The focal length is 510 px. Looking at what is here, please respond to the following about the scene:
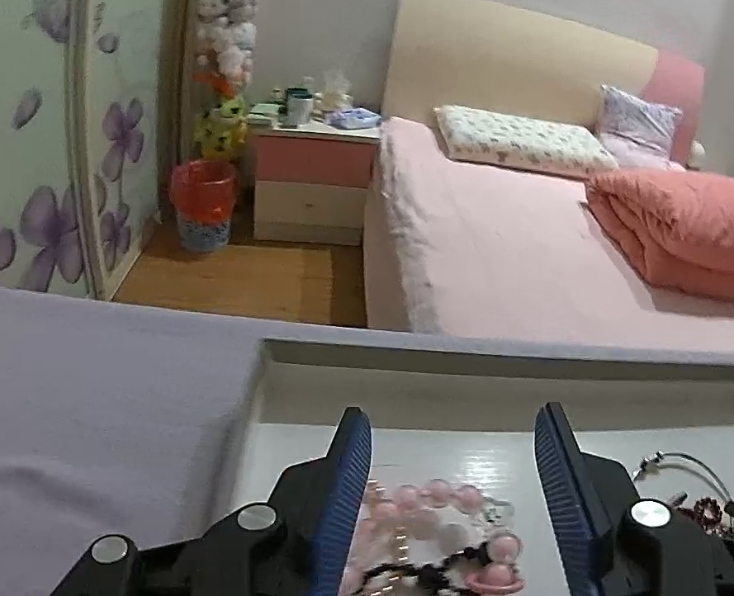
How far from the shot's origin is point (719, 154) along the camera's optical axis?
2.100 metres

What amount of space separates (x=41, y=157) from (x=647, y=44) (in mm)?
2351

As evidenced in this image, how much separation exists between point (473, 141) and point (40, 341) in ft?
5.094

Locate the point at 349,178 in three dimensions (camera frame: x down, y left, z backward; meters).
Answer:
(-0.431, 0.069, -1.823)

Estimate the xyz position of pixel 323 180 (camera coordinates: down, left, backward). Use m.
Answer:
(-0.426, 0.166, -1.828)

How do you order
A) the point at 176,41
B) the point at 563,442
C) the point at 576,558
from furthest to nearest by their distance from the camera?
the point at 176,41 > the point at 563,442 > the point at 576,558

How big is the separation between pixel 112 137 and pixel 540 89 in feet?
5.374

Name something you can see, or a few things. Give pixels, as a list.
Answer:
- pink bracelet [410, 589]
- counter [1, 456]

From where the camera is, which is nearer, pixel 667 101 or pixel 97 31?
pixel 97 31

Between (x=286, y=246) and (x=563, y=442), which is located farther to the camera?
(x=286, y=246)

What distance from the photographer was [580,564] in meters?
0.072

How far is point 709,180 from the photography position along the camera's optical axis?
1.153m

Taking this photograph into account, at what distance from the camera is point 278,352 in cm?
25.7

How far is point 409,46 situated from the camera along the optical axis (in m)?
1.829

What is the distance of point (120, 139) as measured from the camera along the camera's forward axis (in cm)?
147.1

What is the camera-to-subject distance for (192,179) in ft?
5.941

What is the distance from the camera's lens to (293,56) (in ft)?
6.235

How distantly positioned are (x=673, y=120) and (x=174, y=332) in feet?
7.563
